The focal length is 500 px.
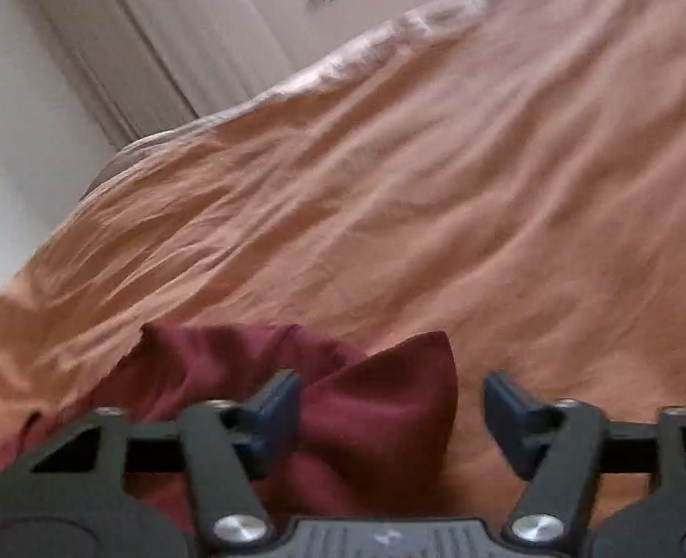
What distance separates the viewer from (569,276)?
0.203m

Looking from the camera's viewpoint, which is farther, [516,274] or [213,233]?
[213,233]

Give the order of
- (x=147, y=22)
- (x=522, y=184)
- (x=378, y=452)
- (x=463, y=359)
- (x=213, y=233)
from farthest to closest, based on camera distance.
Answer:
(x=147, y=22)
(x=213, y=233)
(x=522, y=184)
(x=463, y=359)
(x=378, y=452)

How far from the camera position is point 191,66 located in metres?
2.341

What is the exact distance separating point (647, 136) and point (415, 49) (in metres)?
0.317

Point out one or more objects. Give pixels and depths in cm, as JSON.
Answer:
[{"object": "orange cover", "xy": [589, 194], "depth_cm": 23.0}]

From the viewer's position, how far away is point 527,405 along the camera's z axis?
0.317 ft

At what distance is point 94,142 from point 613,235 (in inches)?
109.75

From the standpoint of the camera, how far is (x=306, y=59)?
2.371 meters

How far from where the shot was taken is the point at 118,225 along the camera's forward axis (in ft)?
1.606

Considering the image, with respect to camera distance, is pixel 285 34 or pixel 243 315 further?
pixel 285 34

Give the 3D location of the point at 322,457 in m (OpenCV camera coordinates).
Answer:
(-0.007, 0.057, 0.156)

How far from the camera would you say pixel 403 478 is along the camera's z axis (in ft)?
0.479

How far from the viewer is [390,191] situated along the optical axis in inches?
12.84

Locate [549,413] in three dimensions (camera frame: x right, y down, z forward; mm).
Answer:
(40, 27, 92)

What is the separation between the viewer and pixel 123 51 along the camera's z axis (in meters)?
2.294

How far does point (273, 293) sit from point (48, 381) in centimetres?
25.9

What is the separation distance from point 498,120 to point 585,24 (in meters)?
0.151
